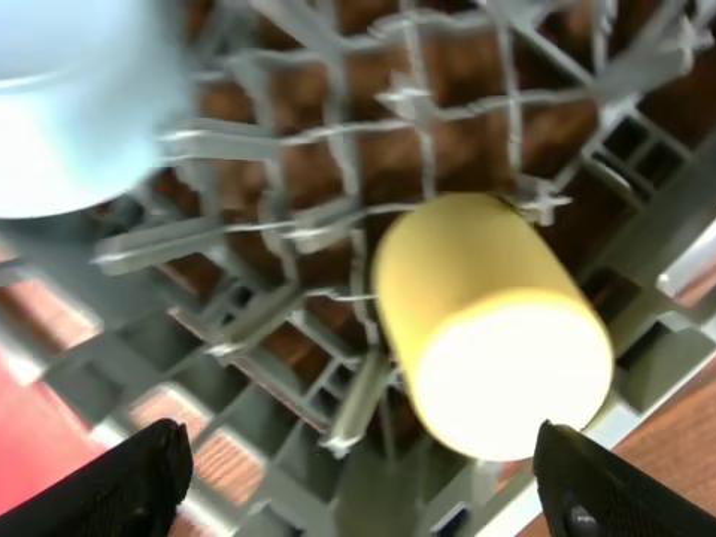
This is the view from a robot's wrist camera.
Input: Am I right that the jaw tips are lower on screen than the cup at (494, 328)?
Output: Yes.
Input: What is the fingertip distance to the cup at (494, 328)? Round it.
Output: 0.05 m.
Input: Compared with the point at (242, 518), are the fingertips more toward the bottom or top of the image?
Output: Top.
